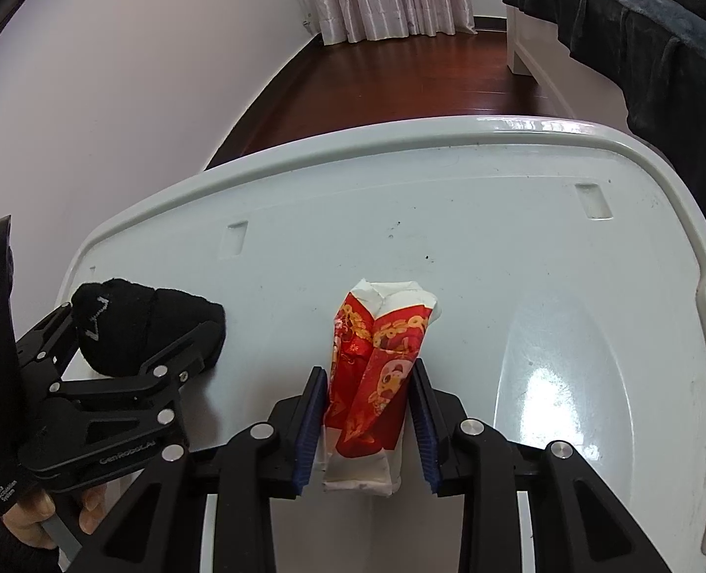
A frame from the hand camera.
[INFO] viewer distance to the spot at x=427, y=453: 72 mm
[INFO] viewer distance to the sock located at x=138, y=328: 128 mm
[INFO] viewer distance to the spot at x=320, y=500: 106 mm
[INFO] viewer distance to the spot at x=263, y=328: 152 mm
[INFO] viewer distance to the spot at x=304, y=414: 85 mm
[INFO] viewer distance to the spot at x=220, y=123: 824 mm
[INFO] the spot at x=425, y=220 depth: 155 mm
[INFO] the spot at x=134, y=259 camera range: 225 mm
